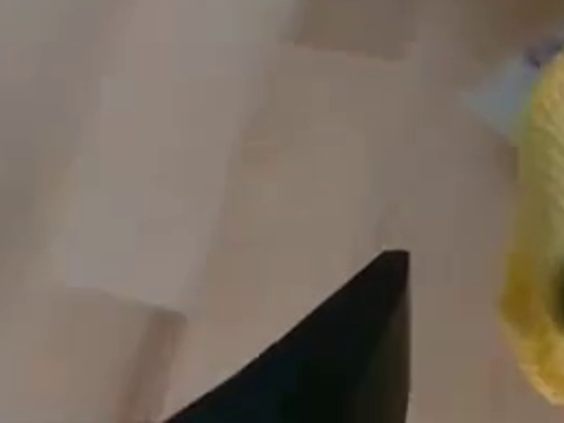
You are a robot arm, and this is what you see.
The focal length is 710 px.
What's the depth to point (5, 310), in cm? About 19.5 cm.
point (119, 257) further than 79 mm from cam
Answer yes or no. Yes.
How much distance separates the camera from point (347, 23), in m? About 0.169 m.
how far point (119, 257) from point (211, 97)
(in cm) About 4.4 cm.
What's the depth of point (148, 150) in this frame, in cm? About 18.6 cm.
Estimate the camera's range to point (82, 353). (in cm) About 18.4 cm.
